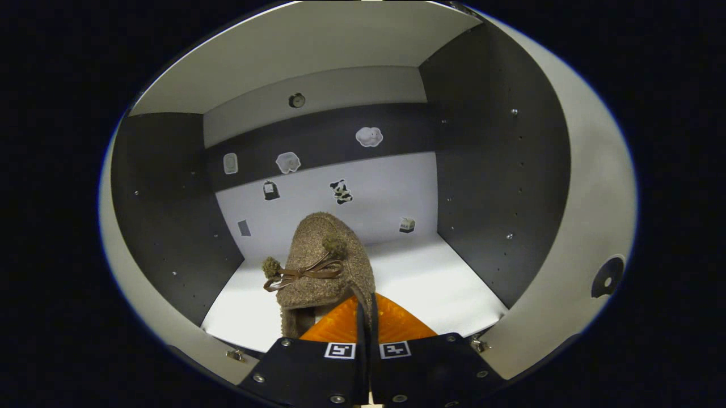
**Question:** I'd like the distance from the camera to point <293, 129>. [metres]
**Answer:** 0.308 m

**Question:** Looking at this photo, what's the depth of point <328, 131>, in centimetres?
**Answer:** 31.9 cm

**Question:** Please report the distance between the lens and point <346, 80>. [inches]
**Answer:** 10.9 in

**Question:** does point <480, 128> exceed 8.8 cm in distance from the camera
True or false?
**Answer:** True

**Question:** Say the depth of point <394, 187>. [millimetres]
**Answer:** 378 mm

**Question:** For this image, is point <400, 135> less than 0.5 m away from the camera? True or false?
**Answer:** True

